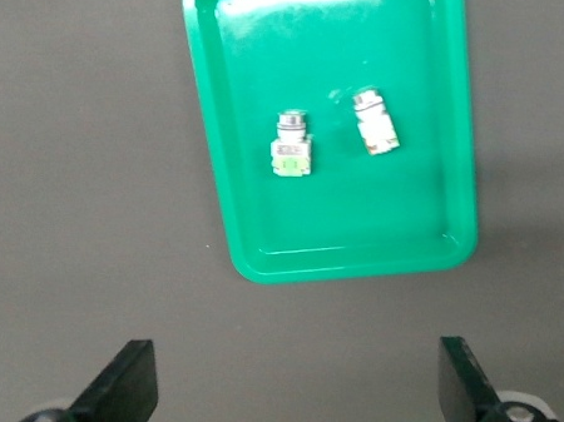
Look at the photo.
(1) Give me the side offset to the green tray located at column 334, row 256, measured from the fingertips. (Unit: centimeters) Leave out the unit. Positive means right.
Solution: +1.4
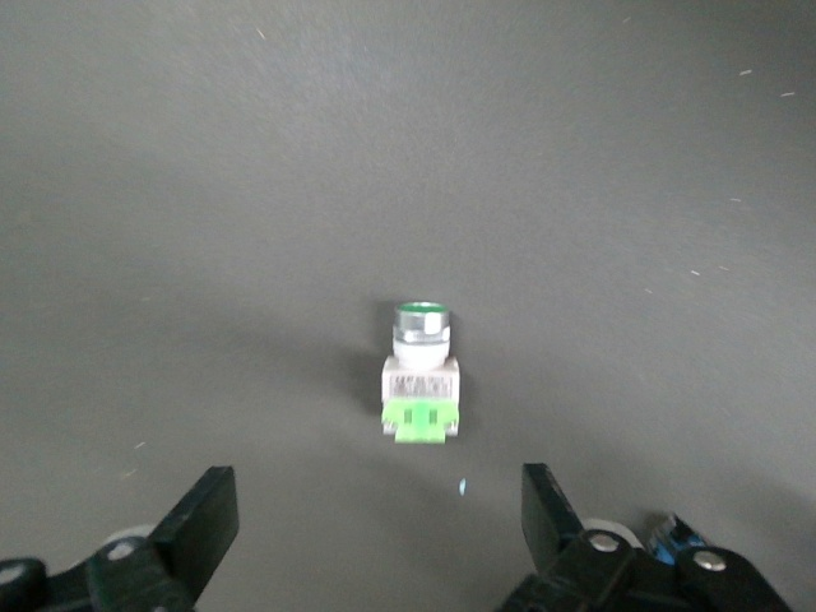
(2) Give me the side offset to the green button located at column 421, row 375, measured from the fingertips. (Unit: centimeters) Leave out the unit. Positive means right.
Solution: +1.5
